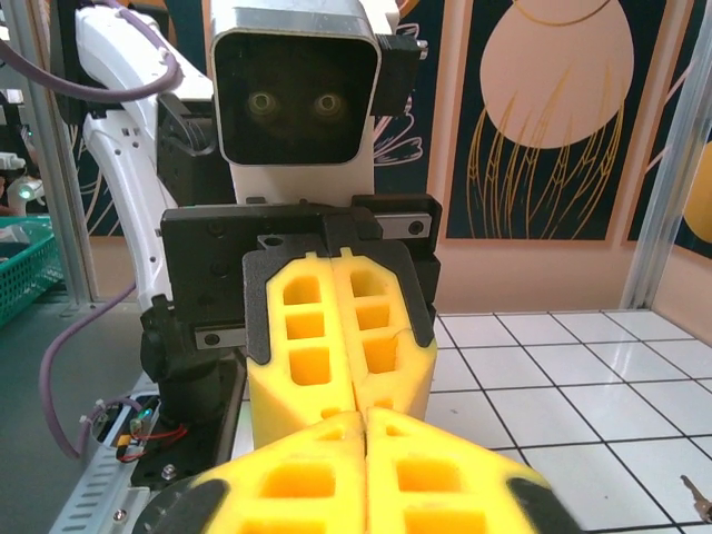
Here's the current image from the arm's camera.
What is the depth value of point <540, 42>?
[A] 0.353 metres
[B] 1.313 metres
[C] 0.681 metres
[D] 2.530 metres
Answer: [C]
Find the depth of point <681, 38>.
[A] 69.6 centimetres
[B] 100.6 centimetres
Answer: [A]
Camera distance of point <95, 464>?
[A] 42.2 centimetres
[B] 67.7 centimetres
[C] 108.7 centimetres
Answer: [A]
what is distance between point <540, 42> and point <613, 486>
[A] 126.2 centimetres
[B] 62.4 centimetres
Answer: [B]
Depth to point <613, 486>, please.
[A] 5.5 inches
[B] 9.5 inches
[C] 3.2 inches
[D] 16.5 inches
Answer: [D]
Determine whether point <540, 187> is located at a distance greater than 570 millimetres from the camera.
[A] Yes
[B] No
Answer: [A]
